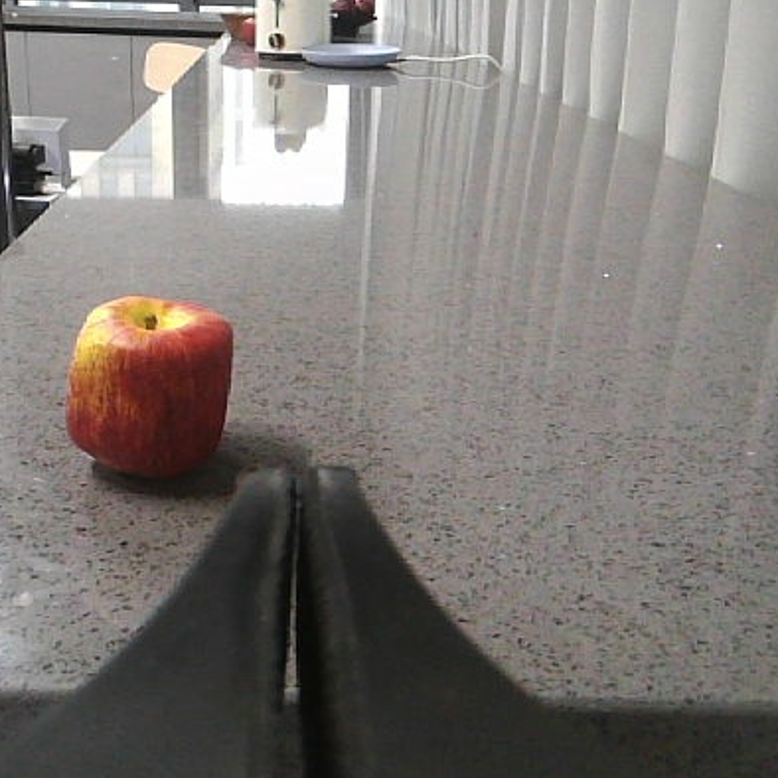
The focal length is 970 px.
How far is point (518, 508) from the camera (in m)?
0.38
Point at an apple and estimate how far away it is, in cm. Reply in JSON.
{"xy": [151, 370], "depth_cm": 36.8}
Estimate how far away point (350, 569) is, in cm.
9.2
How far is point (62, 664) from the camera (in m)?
0.29
